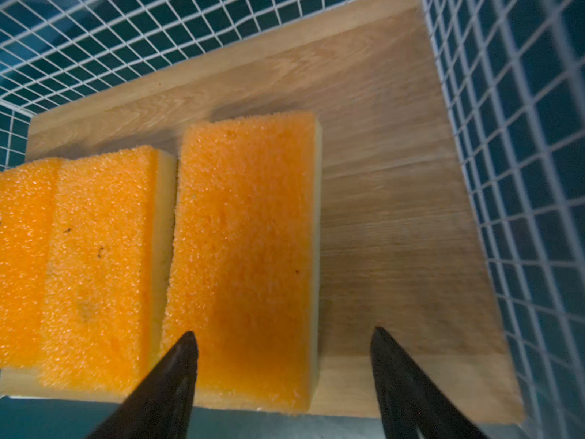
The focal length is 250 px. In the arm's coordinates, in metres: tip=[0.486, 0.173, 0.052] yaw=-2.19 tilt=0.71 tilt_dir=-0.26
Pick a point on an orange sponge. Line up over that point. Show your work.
Orange sponge: pixel (244, 273)
Where the gripper would land: (284, 340)
Error right in the image ≈ -0.019 m
Error up in the image ≈ 0.025 m
Image right, in the arm's axes = (cos(yaw), sin(yaw)) = (cos(-2.19), sin(-2.19)) = (-0.580, -0.814)
Image up, in the arm's axes = (-sin(yaw), cos(yaw)) = (0.814, -0.580)
Move = error right × image right + error up × image up = -0.019 × (-0.580, -0.814) + 0.025 × (0.814, -0.580) = (0.031, 0.001) m
Target = tip + move = (0.486, 0.173) + (0.031, 0.001) = (0.517, 0.174) m
Length of the move = √(0.031² + 0.001²) = 0.031 m
Already lined up (within 0.02 m)? 0.031 ≥ 0.02, so no
